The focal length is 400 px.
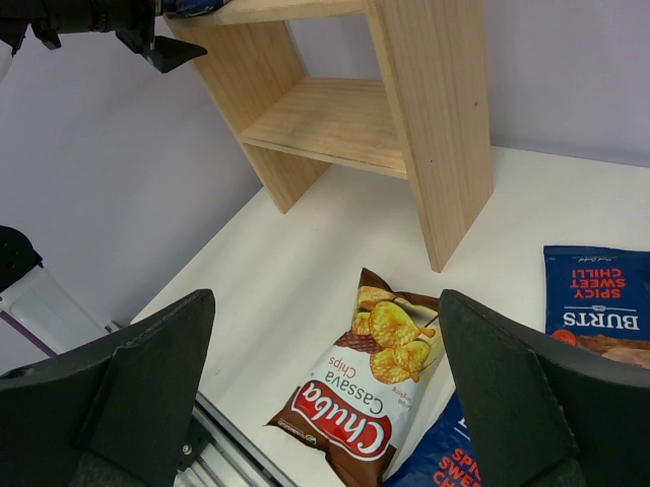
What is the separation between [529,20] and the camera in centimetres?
59.9

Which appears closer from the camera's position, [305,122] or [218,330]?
[305,122]

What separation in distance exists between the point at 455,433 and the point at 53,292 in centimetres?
50.3

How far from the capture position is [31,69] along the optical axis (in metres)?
0.625

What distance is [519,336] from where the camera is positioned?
0.317 ft

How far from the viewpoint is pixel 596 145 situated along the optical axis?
68.5 centimetres

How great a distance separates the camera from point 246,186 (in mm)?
1003

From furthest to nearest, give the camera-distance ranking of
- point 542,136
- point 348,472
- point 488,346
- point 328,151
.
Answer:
point 542,136 → point 328,151 → point 348,472 → point 488,346

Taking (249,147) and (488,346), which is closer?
(488,346)

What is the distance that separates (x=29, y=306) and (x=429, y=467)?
489 mm

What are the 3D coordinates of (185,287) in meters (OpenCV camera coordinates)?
(-0.307, 0.085, 0.849)

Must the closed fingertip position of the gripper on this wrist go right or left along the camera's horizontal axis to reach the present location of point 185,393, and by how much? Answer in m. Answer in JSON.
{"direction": "left", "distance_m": 0.042}

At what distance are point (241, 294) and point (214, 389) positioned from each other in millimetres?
187

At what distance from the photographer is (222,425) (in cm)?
61.5

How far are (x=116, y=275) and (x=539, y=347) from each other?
0.892m

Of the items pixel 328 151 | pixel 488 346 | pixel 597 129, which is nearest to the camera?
pixel 488 346

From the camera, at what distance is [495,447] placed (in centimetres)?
10.1

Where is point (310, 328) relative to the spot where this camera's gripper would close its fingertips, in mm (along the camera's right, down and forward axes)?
(-30, 116, 523)

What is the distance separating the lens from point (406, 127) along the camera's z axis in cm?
45.4

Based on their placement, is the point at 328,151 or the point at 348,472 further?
the point at 328,151

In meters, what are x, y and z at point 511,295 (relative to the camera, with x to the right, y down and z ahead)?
(0.271, 0.071, 0.587)

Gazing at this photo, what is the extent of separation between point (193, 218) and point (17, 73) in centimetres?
40.8

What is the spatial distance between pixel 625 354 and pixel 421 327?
23.9 cm

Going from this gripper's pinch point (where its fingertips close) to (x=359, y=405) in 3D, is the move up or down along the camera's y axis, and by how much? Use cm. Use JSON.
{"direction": "down", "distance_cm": 17.5}

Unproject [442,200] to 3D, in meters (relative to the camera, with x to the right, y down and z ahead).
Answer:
(0.165, -0.069, 0.580)

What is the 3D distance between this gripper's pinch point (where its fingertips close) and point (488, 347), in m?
0.063

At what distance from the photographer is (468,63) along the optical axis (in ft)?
1.689
